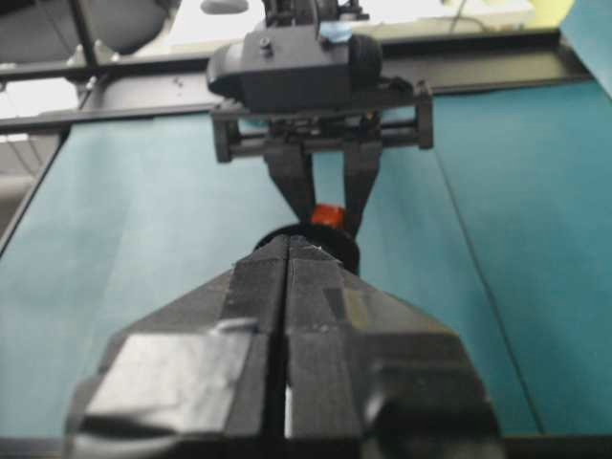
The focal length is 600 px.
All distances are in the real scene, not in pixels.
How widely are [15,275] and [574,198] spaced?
554 mm

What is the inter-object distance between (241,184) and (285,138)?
268 mm

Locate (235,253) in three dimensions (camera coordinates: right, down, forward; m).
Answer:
(-0.078, -0.003, 0.568)

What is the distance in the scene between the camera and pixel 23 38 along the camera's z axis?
1869 mm

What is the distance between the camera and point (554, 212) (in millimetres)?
589

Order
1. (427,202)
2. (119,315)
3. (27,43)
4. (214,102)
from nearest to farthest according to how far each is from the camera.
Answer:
1. (119,315)
2. (427,202)
3. (214,102)
4. (27,43)

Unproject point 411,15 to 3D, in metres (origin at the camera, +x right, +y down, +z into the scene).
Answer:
(0.190, -0.494, 1.213)

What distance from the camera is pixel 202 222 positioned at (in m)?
0.612

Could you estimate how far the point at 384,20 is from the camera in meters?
1.203

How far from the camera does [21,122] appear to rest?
794 millimetres

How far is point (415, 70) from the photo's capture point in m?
0.867

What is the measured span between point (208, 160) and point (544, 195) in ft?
1.238

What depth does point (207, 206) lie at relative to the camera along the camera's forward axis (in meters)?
0.633

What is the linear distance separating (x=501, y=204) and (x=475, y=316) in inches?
6.51

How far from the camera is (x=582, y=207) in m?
0.591

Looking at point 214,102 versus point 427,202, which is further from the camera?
point 214,102

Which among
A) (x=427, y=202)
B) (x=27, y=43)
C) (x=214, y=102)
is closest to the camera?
(x=427, y=202)

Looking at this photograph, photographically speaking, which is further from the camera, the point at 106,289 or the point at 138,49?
the point at 138,49

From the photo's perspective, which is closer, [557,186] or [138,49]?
[557,186]

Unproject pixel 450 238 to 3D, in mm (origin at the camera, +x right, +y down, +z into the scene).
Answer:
(125, -18, 567)

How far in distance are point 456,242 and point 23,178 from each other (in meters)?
0.514

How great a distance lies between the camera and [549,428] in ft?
1.319

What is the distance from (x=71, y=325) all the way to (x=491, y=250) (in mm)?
378
